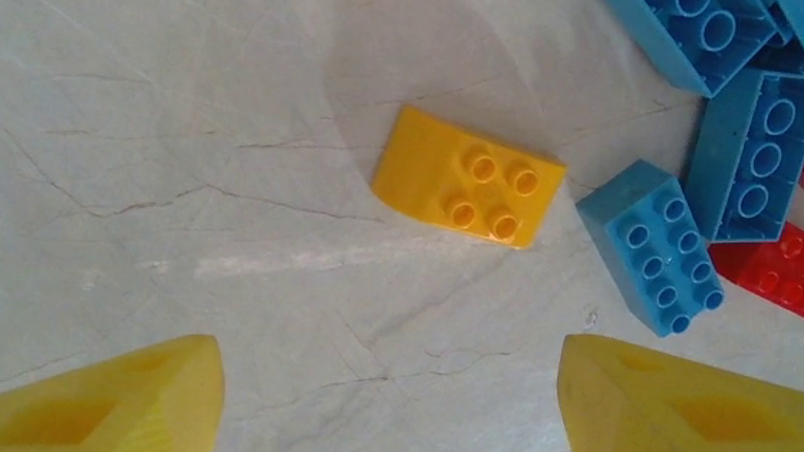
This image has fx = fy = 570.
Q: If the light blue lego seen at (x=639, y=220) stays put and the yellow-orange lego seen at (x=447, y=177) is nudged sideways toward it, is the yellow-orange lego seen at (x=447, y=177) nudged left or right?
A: right
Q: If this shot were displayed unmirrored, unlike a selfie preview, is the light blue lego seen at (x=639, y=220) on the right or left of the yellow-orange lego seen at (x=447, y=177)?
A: right
